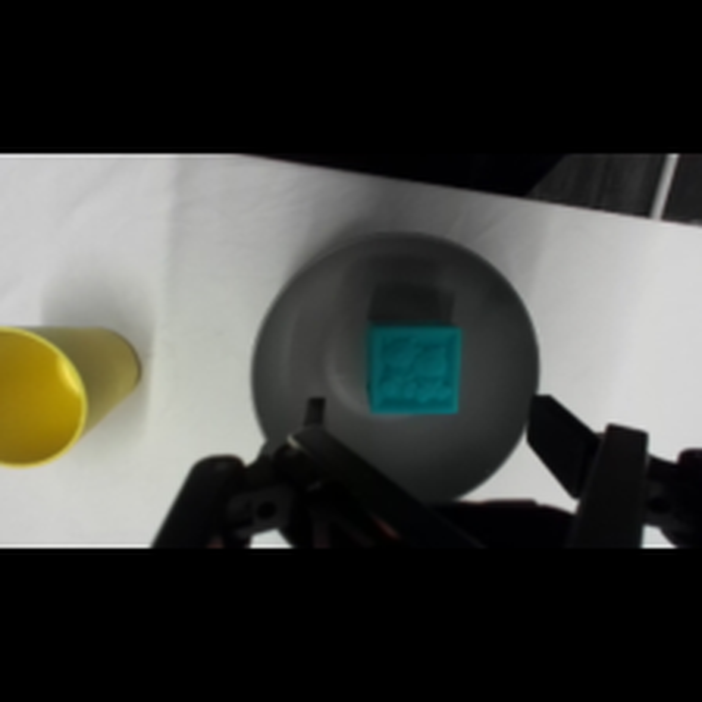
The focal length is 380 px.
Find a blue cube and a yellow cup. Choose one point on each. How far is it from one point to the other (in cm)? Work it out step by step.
Blue cube: pixel (415, 371), depth ≈ 22.8 cm
Yellow cup: pixel (54, 383), depth ≈ 26.9 cm
Offset in the image plane ≈ 24.9 cm
Depth offset = 26.9 - 22.8 = 4.1 cm
Straight-line distance = √(offset in the image plane² + depth offset²) = √(24.9² + 4.1²) = 25.2 cm
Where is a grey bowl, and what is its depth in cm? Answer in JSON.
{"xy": [311, 340], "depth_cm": 27.4}
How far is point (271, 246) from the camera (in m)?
0.269
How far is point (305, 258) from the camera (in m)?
0.272
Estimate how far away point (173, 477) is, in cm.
29.7
